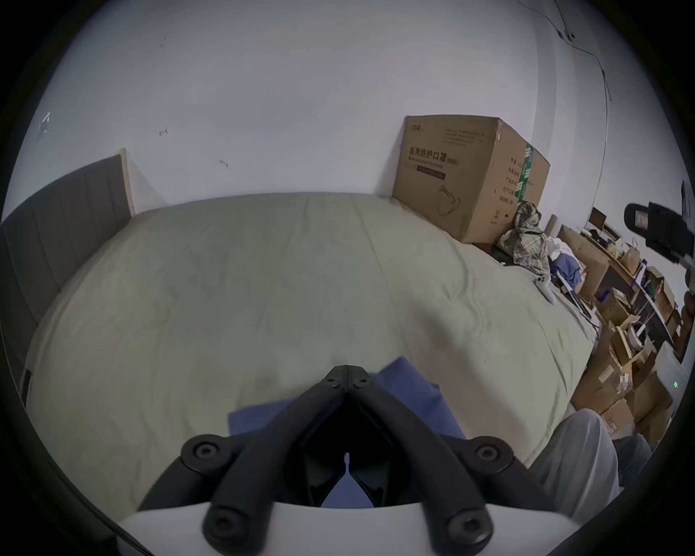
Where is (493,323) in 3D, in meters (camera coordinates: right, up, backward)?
(0.306, -0.095, -0.353)

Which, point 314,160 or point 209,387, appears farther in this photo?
point 314,160

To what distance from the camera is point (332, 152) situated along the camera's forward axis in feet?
3.001

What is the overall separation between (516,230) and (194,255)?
1.168m

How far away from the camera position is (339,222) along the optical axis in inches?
26.10

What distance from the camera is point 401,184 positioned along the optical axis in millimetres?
1054

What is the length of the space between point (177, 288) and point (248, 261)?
0.165 metres

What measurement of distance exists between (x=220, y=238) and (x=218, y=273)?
0.576 feet

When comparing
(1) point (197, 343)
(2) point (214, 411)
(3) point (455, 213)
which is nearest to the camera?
(2) point (214, 411)

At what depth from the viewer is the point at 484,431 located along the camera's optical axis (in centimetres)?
18.0

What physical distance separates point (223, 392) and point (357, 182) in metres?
1.112

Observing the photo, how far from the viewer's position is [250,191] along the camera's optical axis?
903 mm

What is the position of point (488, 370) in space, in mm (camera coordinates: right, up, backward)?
(229, -150, -262)

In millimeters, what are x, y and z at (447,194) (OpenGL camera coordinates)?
(414, 352, -744)

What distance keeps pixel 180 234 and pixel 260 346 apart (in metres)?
0.526

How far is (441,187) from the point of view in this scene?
0.766 meters

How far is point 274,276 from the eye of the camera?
387mm

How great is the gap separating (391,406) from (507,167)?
877 mm

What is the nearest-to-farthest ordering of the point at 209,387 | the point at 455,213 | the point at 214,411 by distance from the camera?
the point at 214,411, the point at 209,387, the point at 455,213

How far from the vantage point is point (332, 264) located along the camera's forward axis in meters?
0.448

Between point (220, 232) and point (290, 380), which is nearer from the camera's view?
point (290, 380)

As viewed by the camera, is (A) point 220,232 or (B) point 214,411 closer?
(B) point 214,411

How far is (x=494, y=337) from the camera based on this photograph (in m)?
0.323
